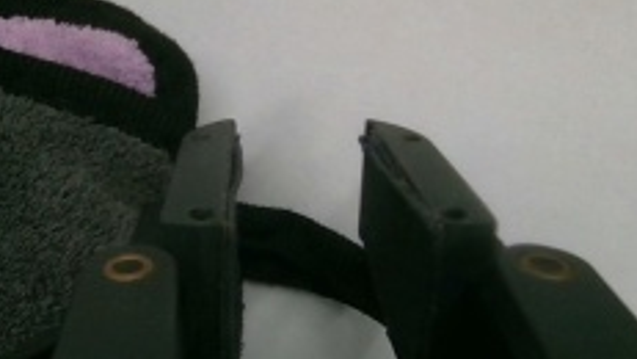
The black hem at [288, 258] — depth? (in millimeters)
Close to 114 mm.
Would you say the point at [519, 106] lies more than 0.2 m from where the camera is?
no
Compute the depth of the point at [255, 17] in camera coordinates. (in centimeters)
13.6 cm.
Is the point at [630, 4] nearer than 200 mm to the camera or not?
yes
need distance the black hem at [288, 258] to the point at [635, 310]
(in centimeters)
About 7.7 cm.
